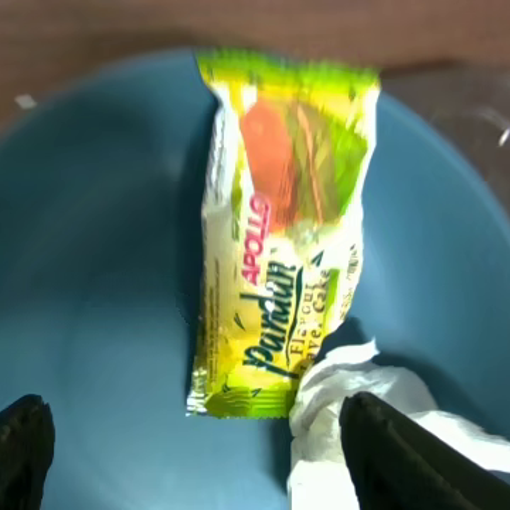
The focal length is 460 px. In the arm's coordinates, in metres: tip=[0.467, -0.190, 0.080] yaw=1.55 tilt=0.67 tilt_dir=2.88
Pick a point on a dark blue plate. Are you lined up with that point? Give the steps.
Dark blue plate: at (40, 303)
Spot straight below the gripper: (152, 385)
Error right in the image ≈ -0.041 m
Error up in the image ≈ 0.028 m
Image right, in the arm's axes = (cos(yaw), sin(yaw)) = (cos(1.55), sin(1.55)) = (0.021, 1.000)
Image up, in the arm's axes = (-sin(yaw), cos(yaw)) = (-1.000, 0.021)
Move = error right × image right + error up × image up = -0.041 × (0.021, 1.000) + 0.028 × (-1.000, 0.021) = (-0.029, -0.040) m
Target = tip + move = (0.467, -0.190) + (-0.029, -0.040) = (0.438, -0.230) m
Length of the move = √((-0.029)² + (-0.040)²) = 0.049 m
Lined up (within 0.02 m)? 0.049 ≥ 0.02, so no
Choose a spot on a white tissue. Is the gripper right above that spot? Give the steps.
White tissue: at (342, 376)
Spot straight below the gripper: (152, 385)
Error right in the image ≈ 0.068 m
Error up in the image ≈ 0.003 m
Image right, in the arm's axes = (cos(yaw), sin(yaw)) = (cos(1.55), sin(1.55)) = (0.021, 1.000)
Image up, in the arm's axes = (-sin(yaw), cos(yaw)) = (-1.000, 0.021)
Move = error right × image right + error up × image up = 0.068 × (0.021, 1.000) + 0.003 × (-1.000, 0.021) = (-0.002, 0.068) m
Target = tip + move = (0.467, -0.190) + (-0.002, 0.068) = (0.465, -0.122) m
Length of the move = √((-0.002)² + 0.068²) = 0.068 m
Lined up (within 0.02 m)? 0.068 ≥ 0.02, so no
